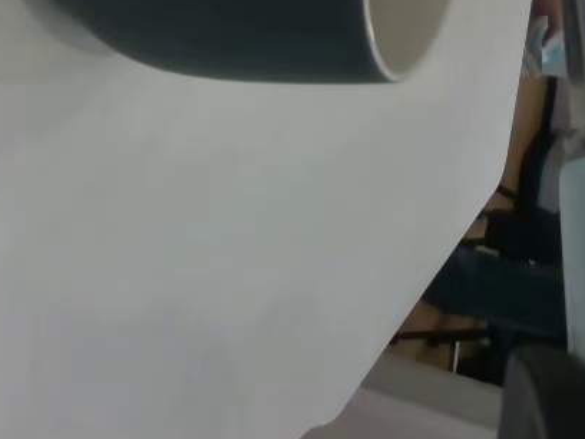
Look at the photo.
From the look of it, the spot at (349, 324) is 52.4cm from the camera.
Of the spot at (324, 326) and the spot at (36, 221), the more remote from the camera is the spot at (324, 326).
From the viewpoint of this photo, the spot at (350, 429) is 214.3cm away.
From where the picture was taken, the spot at (432, 181) is about 63.0cm away.
The actual distance between the spot at (274, 436) and the spot at (432, 181) is close to 25.2cm.
Straight-line distance, the spot at (324, 326) to the spot at (350, 429): 172.1cm.
Seen from the camera, the spot at (274, 436) lies at a depth of 44.9cm.
